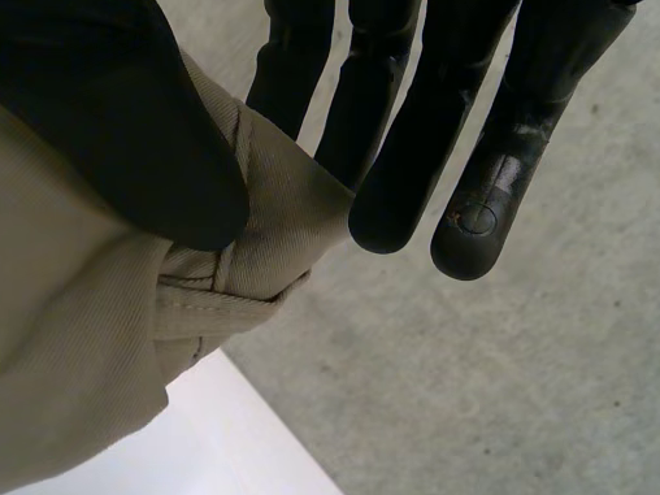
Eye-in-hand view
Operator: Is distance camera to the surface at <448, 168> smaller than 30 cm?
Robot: no
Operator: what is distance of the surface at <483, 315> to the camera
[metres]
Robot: 0.695 m
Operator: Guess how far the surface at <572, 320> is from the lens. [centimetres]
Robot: 67.7 cm
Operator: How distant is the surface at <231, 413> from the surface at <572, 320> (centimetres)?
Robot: 46.3 cm
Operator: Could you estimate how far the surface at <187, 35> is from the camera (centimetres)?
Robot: 72.6 cm
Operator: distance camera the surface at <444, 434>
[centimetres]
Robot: 72.0 cm
